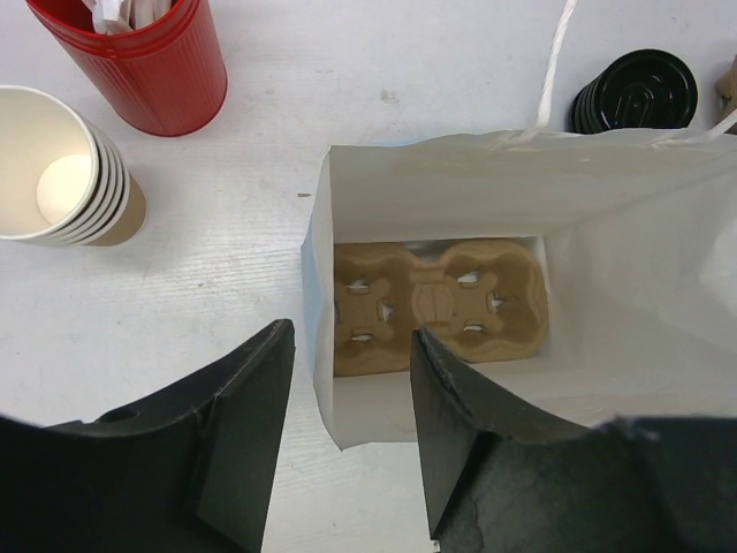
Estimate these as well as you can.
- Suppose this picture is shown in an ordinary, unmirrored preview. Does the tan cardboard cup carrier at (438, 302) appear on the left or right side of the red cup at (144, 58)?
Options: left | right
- right
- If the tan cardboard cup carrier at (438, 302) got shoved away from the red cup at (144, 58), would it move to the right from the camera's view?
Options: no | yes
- yes
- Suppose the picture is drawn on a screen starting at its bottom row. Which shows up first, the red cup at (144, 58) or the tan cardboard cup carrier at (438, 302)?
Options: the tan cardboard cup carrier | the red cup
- the tan cardboard cup carrier
